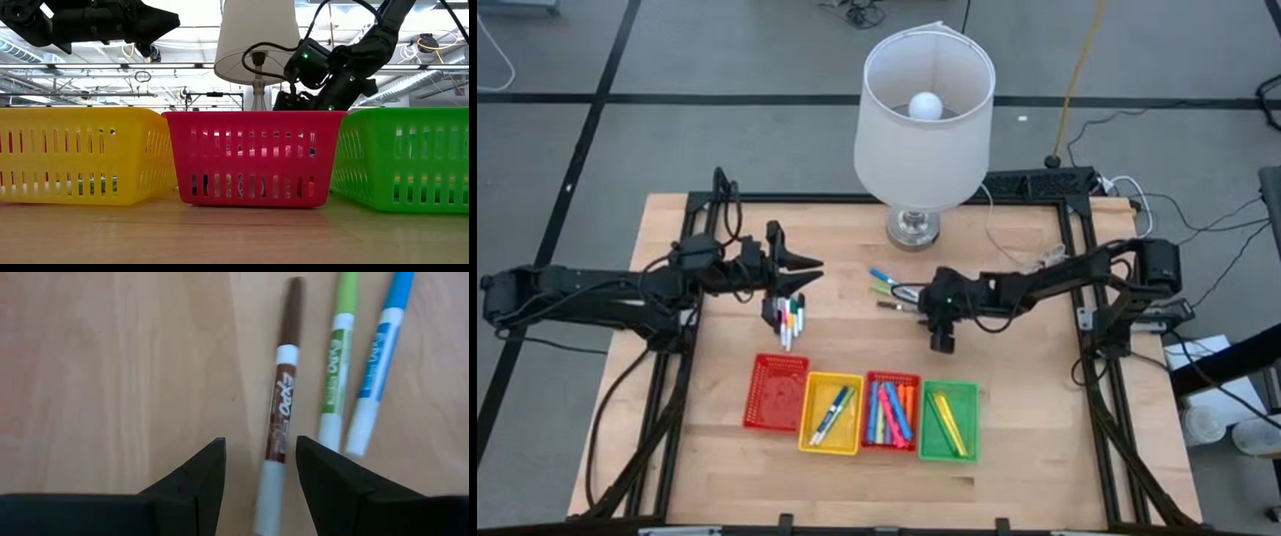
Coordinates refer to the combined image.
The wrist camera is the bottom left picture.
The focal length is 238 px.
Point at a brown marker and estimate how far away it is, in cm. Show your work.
Location: (279, 425)
Edge pixels: (270, 405), (291, 407)
Apparent size = sqrt((291 - 270)**2 + (407 - 405)**2) = 21 px
Actual size ~ 1.0 cm
Distance from the camera = focal length * actual size / apparent size = 238 * 1.0 / 21 = 11.3 cm
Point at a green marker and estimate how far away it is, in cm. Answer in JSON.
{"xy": [336, 382], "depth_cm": 12.3}
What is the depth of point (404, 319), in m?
0.146
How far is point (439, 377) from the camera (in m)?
0.134
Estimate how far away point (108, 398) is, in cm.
12.0
